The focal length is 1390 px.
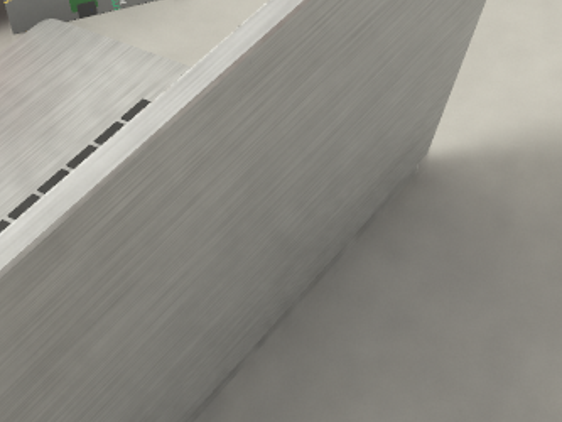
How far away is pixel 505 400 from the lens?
513 millimetres

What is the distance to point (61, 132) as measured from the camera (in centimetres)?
63.9

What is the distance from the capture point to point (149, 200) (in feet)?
1.132

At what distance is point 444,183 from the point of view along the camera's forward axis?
0.606m

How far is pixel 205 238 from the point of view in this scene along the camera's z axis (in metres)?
0.403

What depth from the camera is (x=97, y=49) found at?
68.6 centimetres

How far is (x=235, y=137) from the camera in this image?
1.226 feet
